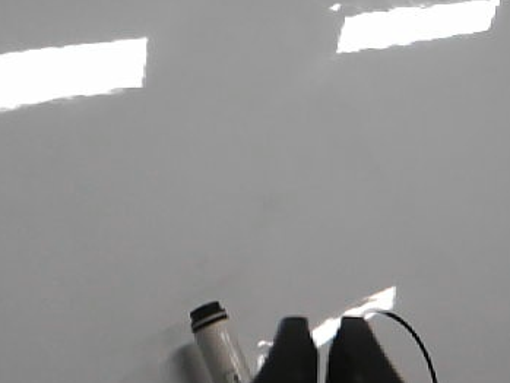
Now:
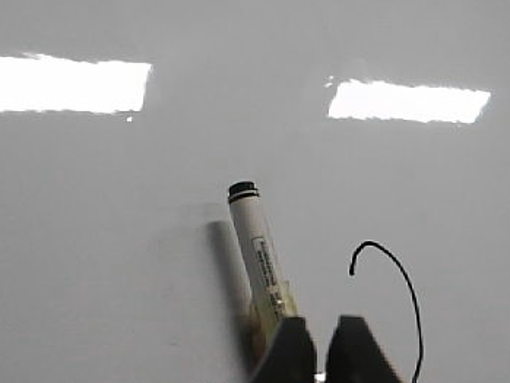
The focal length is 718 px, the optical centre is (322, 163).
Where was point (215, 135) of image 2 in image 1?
[171, 237]
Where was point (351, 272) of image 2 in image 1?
hidden
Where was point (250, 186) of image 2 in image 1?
[219, 307]
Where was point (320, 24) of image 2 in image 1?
[281, 57]
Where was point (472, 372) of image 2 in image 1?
out of view
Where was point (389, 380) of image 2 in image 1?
on the gripper
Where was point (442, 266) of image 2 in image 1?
[456, 312]
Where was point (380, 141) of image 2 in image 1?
[368, 180]
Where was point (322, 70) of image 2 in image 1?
[289, 115]
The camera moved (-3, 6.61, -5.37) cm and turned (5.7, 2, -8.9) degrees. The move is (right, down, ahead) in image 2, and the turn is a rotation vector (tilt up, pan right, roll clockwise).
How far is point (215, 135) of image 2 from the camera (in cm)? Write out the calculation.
Match in image 1: (171, 237)
Lens distortion: small
Without the rotation = (171, 237) rotated by (-5.7, -2, 8.9) degrees = (127, 284)
Parallax in y = 284 - 135 = 149 px
Pixels from centre = 284 - 163 = 121 px
Depth = (focal length * move down - pixels from centre * move ahead) / parallax = (718 * 6.61 - 121 * (-5.37)) / 149 = (4745.98 - (-649.77)) / 149 = 5395.75 / 149 = 36.2 cm
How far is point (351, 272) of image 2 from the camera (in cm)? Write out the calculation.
Match in image 1: hidden, so can't triangulate
Estimated depth ≈ 38.3 cm
